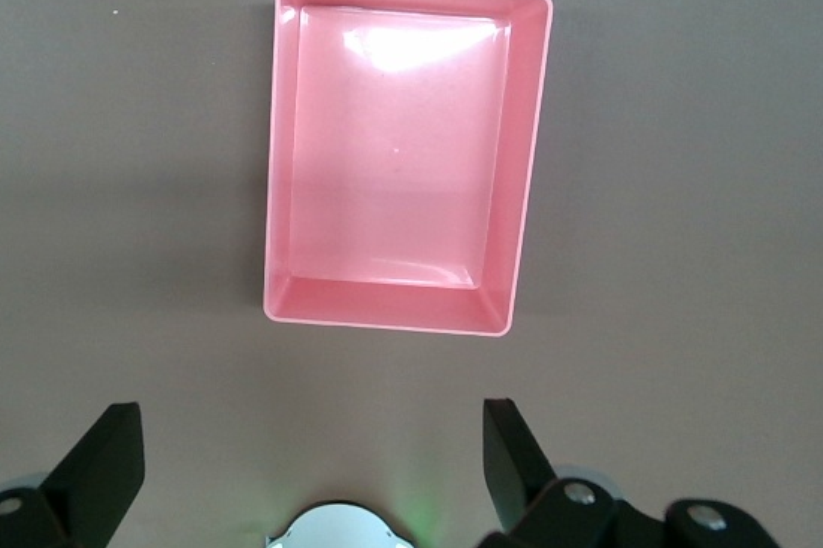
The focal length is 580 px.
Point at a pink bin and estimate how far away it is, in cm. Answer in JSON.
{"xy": [405, 84], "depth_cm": 60.9}
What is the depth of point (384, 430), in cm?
69.6
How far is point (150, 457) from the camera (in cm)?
71.2
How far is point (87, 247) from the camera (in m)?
0.655
